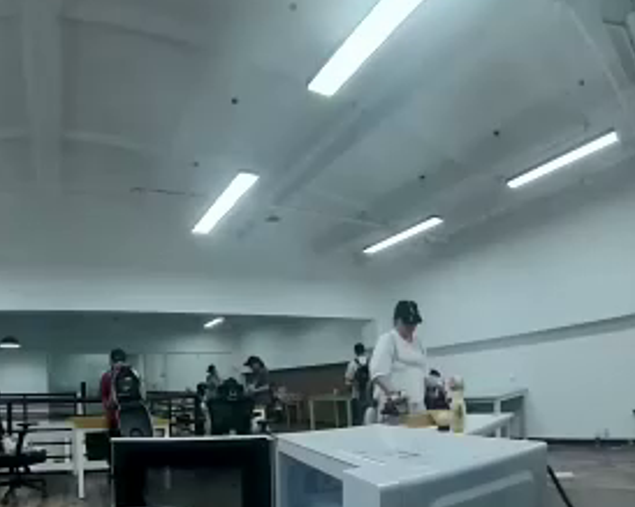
Give me the depth of pixel (460, 387).
A) 1.27 metres
B) 2.26 metres
B
For this image, is the camera closer to pixel (462, 339) or not, when compared with pixel (339, 54)?
A) Yes
B) No
B
From where this photo was taken, how far away is pixel (427, 454)?
A) 0.30 metres
B) 0.80 metres
C) 0.18 metres
D) 0.49 metres
D
Checking: how far is pixel (339, 188) from my camera right now?
A) 7.22 metres
B) 5.14 metres
B
distance camera pixel (443, 353)
A) 32.63 metres
B) 10.61 metres
C) 18.60 metres
D) 6.05 metres
D
At what distance from the camera does pixel (26, 366) appear?
A) 3.83 metres
B) 7.31 metres
A
